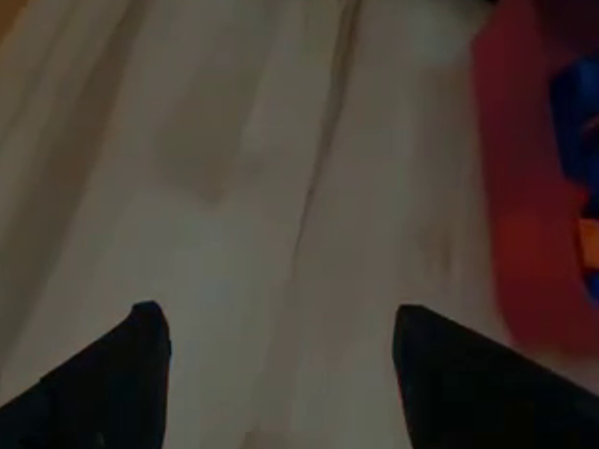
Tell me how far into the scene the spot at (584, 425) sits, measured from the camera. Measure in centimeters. 6.8 centimeters.
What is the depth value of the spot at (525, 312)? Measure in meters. 0.347 meters.
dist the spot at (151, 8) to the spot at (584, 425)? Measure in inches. 14.3 inches.
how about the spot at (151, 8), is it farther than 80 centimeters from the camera No.
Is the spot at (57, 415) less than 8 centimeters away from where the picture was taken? Yes.
